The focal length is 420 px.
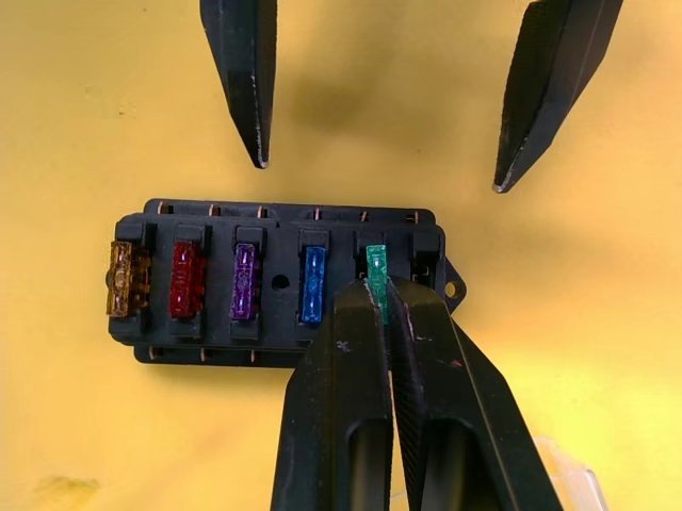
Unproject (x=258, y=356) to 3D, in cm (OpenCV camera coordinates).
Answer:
(-2.5, 3.1, 12.6)

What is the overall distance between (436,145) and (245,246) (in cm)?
7.6

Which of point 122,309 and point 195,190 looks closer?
point 122,309

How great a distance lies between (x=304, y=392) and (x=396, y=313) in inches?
0.95

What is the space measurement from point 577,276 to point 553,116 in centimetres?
7.0

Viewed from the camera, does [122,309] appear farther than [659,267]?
No

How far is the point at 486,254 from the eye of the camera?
0.14 m

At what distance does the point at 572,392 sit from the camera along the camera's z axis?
144 mm

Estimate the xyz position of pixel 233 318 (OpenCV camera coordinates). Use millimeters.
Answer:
(-30, 18, 115)

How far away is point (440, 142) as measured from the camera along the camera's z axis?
14.8 centimetres

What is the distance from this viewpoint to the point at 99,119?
0.14 metres

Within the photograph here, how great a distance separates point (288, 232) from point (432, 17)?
9.7 cm

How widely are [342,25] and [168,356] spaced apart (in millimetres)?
125

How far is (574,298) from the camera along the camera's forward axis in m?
0.15

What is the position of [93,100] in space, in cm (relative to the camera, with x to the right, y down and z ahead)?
(-8.5, -5.2, 14.2)

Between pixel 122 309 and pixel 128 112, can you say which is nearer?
pixel 122 309

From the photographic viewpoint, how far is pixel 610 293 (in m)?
0.15

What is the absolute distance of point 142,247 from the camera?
11.8cm

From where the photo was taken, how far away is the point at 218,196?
5.62 inches

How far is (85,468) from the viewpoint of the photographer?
0.433 feet

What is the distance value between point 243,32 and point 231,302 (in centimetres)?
6.7
